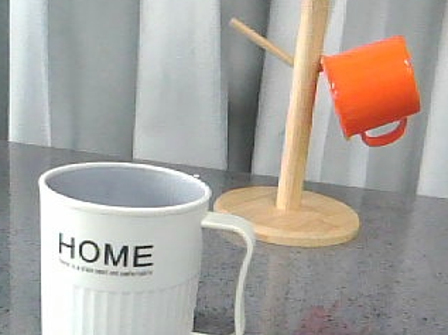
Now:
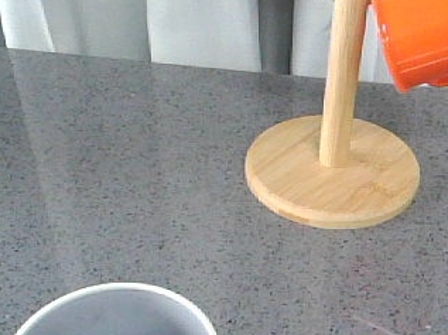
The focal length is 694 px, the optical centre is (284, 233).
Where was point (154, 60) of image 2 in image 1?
[136, 158]
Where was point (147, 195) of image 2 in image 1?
hidden
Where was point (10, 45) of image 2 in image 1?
[12, 140]
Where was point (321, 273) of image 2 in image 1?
[278, 265]
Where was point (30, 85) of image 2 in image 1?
[29, 159]
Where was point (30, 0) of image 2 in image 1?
[39, 101]
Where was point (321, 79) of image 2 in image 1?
[276, 177]
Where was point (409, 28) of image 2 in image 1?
[350, 81]
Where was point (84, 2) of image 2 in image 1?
[82, 109]
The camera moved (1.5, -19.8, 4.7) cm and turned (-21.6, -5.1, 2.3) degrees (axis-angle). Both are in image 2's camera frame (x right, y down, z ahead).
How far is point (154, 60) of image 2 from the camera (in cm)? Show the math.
Same point in image 1: (136, 158)
Lens distortion: small
With the camera's turn undone = (136, 158) rotated by (21.6, 5.1, -2.3) degrees = (178, -123)
Parallax in y = -123 − 60 = -183 px
Pixels from centre = -123 − 233 = -356 px
Depth = (focal length × move down − pixels from centre × move ahead) / parallax = (694 × (-19.8) − (-356) × 4.7) / (-183) = (-13741.2 − (-1673.2)) / (-183) = -12068 / (-183) = 65.9 cm
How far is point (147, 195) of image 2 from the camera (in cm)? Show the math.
Same point in image 1: hidden, so can't triangulate
Estimated depth ≈ 50.3 cm
